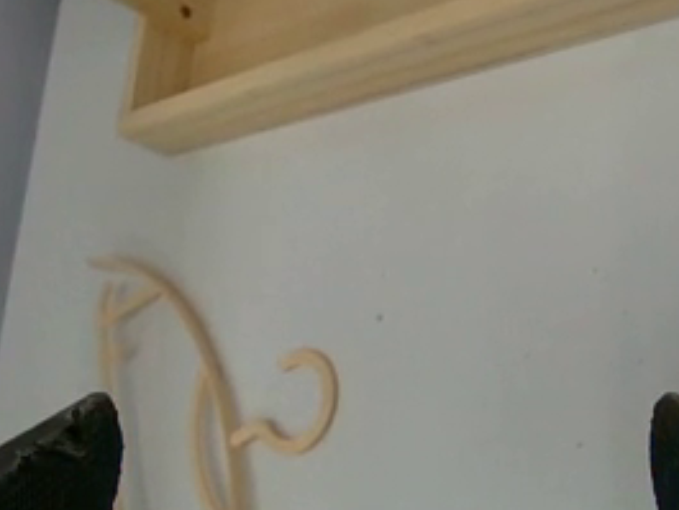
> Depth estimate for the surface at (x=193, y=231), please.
0.755 m
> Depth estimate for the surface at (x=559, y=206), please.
0.524 m
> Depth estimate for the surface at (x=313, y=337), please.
0.630 m
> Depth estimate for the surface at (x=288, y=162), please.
0.698 m
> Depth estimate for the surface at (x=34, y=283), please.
0.906 m
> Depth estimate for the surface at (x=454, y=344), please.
0.549 m
